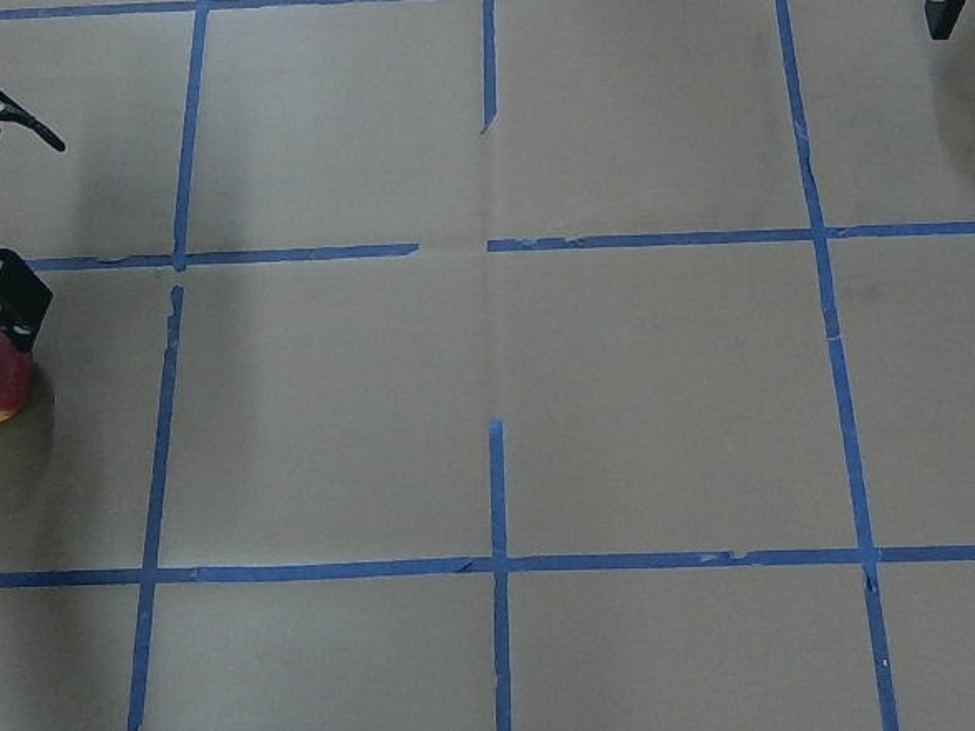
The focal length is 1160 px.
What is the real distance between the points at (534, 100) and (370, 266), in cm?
19.4
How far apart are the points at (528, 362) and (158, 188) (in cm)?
32.8
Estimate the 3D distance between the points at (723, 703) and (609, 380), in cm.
22.7
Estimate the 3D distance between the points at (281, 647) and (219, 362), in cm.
21.2
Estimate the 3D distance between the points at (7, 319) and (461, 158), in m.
0.36
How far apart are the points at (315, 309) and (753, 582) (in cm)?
36.7
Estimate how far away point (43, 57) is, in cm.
98.4
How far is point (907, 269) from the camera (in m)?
0.86
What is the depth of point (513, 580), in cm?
77.8
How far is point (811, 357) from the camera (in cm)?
83.3
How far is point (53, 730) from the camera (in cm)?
75.8
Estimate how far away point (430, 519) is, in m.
0.80
